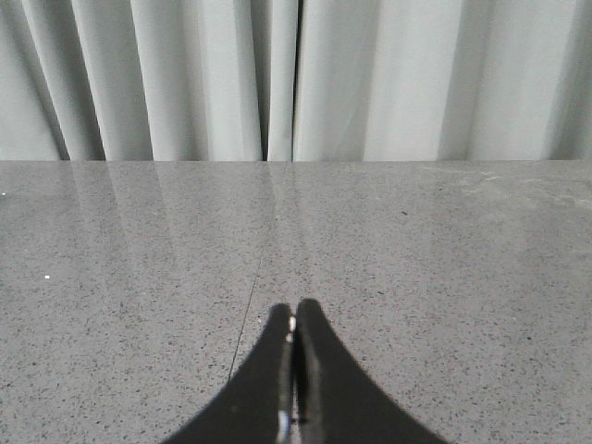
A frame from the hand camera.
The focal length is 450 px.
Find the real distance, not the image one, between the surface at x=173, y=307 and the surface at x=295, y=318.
Estimated: 34.6 cm.
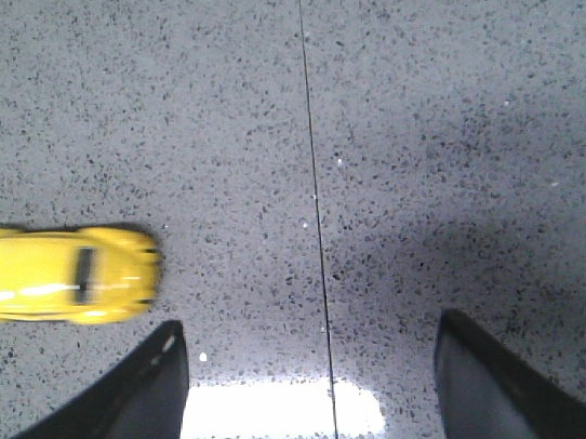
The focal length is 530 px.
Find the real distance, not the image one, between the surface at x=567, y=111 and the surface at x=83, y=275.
Estimated: 24.0 cm.
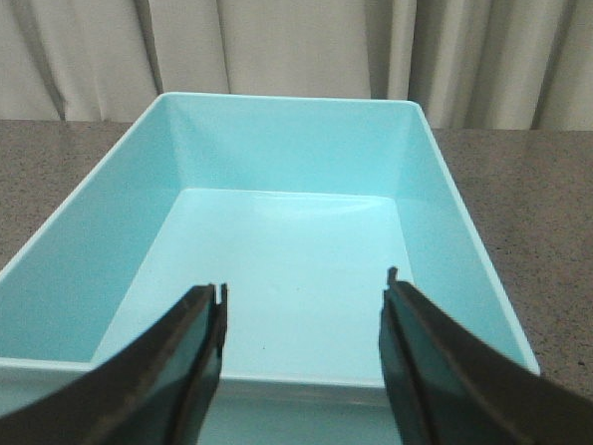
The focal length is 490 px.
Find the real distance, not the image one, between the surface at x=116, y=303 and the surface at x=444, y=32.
Estimated: 50.1 cm.
